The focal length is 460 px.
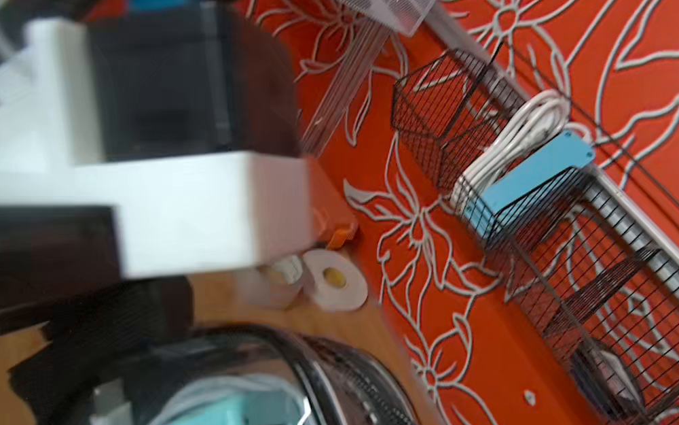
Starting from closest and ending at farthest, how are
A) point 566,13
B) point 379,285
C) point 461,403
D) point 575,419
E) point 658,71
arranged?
1. point 658,71
2. point 575,419
3. point 566,13
4. point 461,403
5. point 379,285

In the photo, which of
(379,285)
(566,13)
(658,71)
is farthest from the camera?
(379,285)

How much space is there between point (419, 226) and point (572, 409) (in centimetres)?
36.4

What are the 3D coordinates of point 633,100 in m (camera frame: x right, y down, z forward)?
(0.358, -0.128, 0.506)

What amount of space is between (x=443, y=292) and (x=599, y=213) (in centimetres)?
28.5

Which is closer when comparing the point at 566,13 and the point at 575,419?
the point at 575,419

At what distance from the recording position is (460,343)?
69.2cm

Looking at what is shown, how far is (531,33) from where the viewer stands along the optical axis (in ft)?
2.055

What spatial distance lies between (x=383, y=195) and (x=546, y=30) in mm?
383

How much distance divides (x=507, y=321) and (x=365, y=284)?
0.263 m

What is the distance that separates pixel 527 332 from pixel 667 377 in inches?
7.37

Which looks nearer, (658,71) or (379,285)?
(658,71)

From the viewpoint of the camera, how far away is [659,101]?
481mm

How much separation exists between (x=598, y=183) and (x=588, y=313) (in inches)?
5.82

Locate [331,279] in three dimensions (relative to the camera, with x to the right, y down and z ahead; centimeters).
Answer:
(-0.7, 10.5, 77.2)

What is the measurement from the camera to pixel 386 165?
33.59 inches

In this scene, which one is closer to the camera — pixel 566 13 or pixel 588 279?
pixel 588 279

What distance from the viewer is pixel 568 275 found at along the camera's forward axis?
1.823 ft

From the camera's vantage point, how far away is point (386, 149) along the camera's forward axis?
2.807ft

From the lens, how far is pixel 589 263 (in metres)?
0.535

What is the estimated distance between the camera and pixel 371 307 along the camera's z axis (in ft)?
2.566

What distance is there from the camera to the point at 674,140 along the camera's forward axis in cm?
46.5

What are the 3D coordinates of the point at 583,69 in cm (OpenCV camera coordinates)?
(32.1, -17.6, 55.9)
